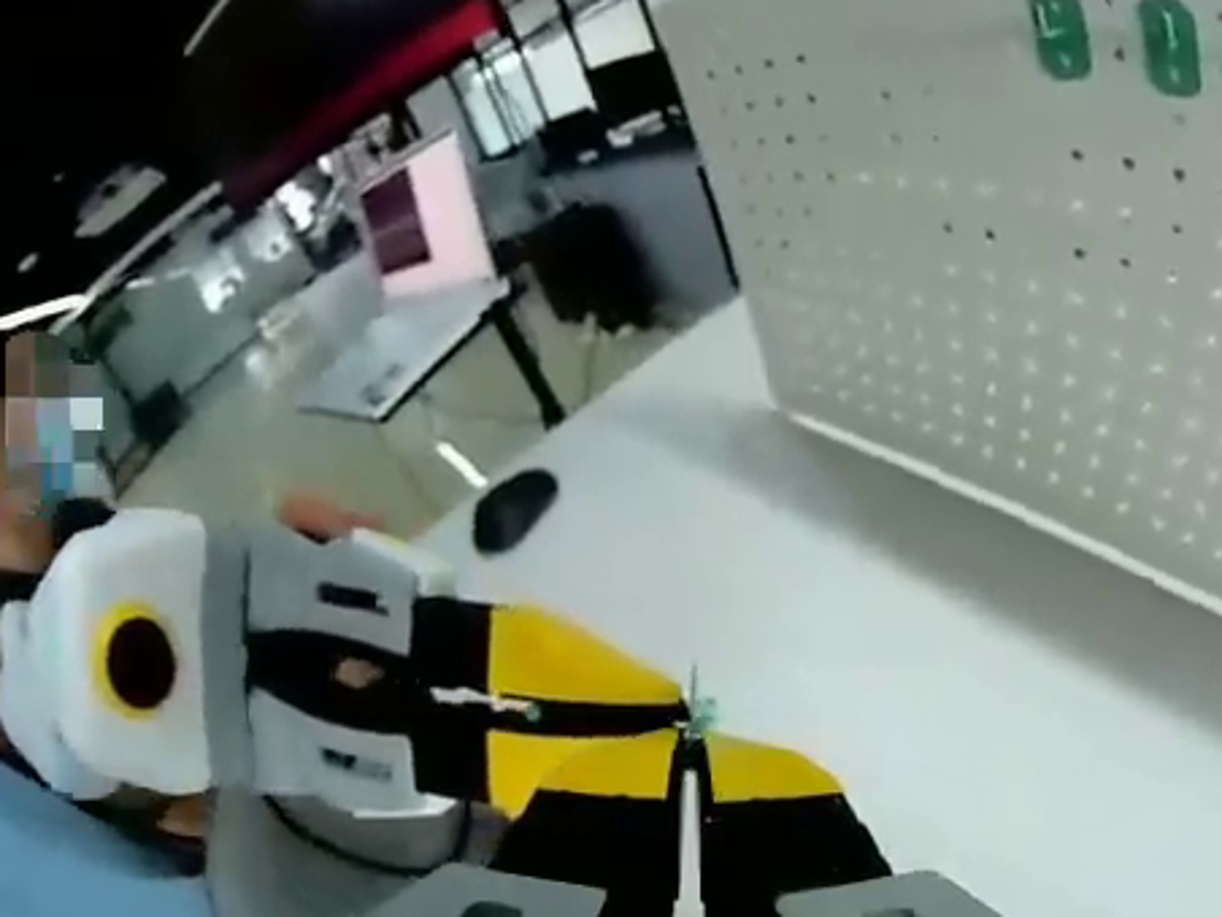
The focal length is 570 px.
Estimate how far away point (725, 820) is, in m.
0.074
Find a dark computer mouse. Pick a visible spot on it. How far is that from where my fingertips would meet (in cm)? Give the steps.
Where the fingertips would meet: pixel (736, 701), depth ~ 12.8 cm
Dark computer mouse: pixel (512, 507), depth ~ 51.2 cm
Forward = object depth - fingertip depth = 51.2 - 12.8 = 38.4 cm
Right of the fingertips ~ -17.4 cm
Down from the fingertips ~ -1.9 cm
Distance = sqrt(forward**2 + right**2 + down**2) = sqrt(38.4**2 + (-17.4)**2 + (-1.9)**2) = 42.2 cm
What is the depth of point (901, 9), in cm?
19.9
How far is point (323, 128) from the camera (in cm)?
53.0
